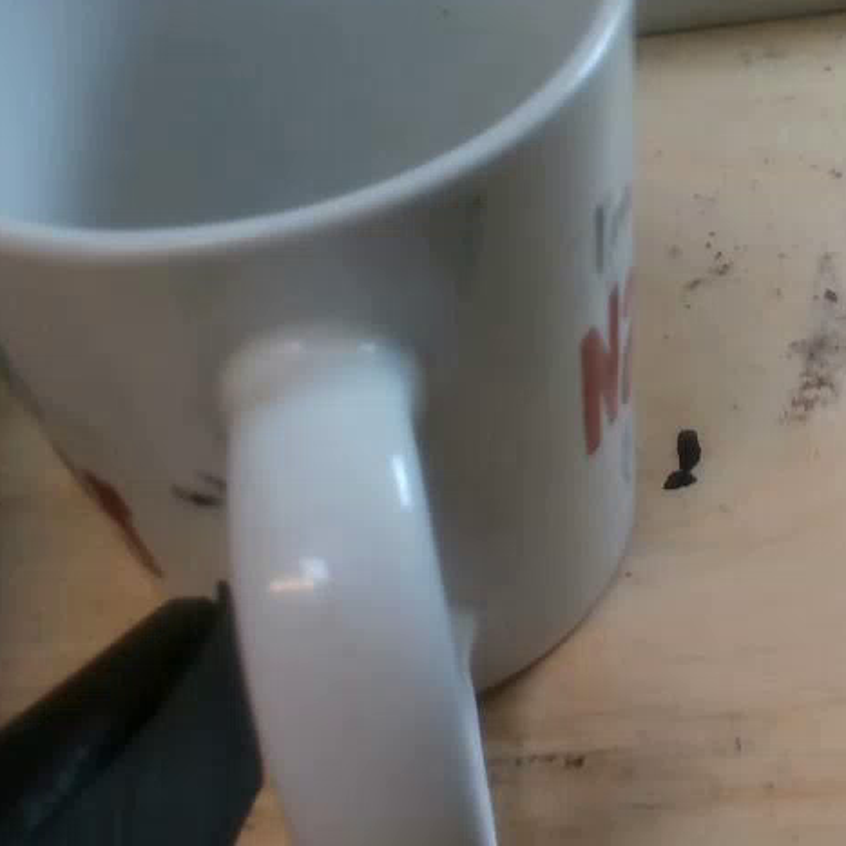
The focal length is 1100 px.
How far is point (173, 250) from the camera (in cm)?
9.7
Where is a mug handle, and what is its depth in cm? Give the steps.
Pixel: (354, 663)
Endpoints: (237, 610), (440, 580)
Size in the image = √((440 - 237)² + (610 - 580)²) = 205 px
Actual size ≈ 1.7 cm
Distance = focal length · actual size / size in the image = 1100 · 1.7 / 205 = 9.1 cm
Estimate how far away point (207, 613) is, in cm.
9.5
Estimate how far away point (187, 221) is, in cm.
16.5
